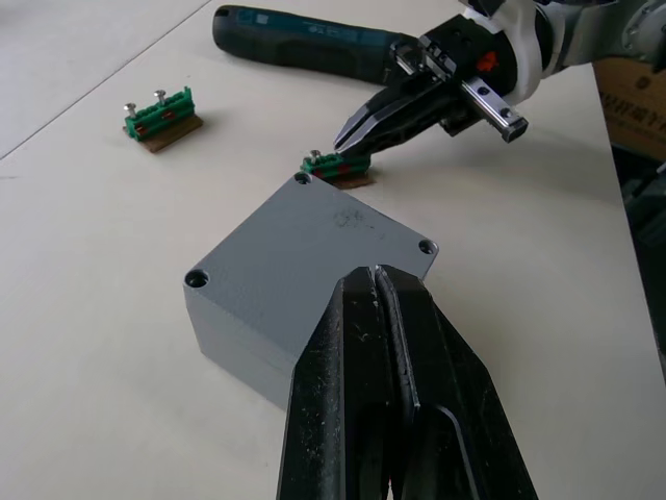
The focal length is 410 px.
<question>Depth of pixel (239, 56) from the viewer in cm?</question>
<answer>33.4 centimetres.</answer>
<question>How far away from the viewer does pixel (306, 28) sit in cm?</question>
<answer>31.7 centimetres.</answer>
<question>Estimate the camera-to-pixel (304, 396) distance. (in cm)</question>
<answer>6.0 centimetres.</answer>
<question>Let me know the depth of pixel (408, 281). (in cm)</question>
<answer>8.2 centimetres.</answer>
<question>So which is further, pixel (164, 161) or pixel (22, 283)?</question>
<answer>Pixel (164, 161).</answer>
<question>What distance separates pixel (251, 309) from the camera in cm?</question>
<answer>14.0 centimetres.</answer>
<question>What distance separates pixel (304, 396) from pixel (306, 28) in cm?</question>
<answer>32.1 centimetres.</answer>
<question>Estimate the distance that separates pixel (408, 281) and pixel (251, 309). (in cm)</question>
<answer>7.4 centimetres.</answer>
